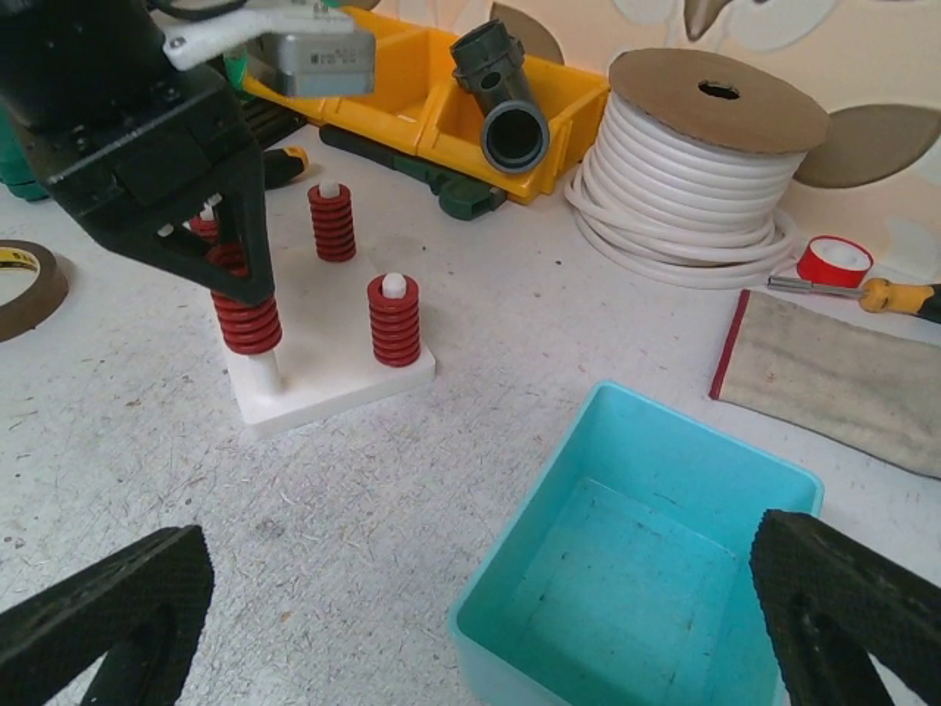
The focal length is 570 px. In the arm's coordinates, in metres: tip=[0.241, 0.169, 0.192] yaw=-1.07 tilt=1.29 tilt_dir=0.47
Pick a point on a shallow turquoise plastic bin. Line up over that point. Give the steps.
Shallow turquoise plastic bin: pixel (612, 596)
Spot straight below the gripper: below the image
Gap right in the image ≈ 0.082 m
Gap up in the image ≈ 0.073 m
Image right, in the arm's axes = (cos(yaw), sin(yaw)) = (cos(-1.07), sin(-1.07)) = (0.480, -0.877)
Image up, in the arm's axes = (-sin(yaw), cos(yaw)) = (0.877, 0.480)
Move = gap right × image right + gap up × image up = 0.082 × (0.480, -0.877) + 0.073 × (0.877, 0.480) = (0.103, -0.037) m
Goal = tip + move = (0.241, 0.169) + (0.103, -0.037) = (0.344, 0.132) m
Length of the move = √(0.103² + (-0.037)²) = 0.109 m
Lined up to begin with (within 0.02 m)? 0.109 ≥ 0.02, so no
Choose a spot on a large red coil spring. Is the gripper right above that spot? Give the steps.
Large red coil spring: pixel (331, 214)
Spot straight below the gripper: below the image
Gap right in the image ≈ -0.090 m
Gap up in the image ≈ 0.307 m
Image right, in the arm's axes = (cos(yaw), sin(yaw)) = (cos(-1.07), sin(-1.07)) = (0.480, -0.877)
Image up, in the arm's axes = (-sin(yaw), cos(yaw)) = (0.877, 0.480)
Move = gap right × image right + gap up × image up = -0.090 × (0.480, -0.877) + 0.307 × (0.877, 0.480) = (0.226, 0.226) m
Goal = tip + move = (0.241, 0.169) + (0.226, 0.226) = (0.467, 0.395) m
Length of the move = √(0.226² + 0.226²) = 0.320 m
Lined up (within 0.02 m)? 0.320 ≥ 0.02, so no
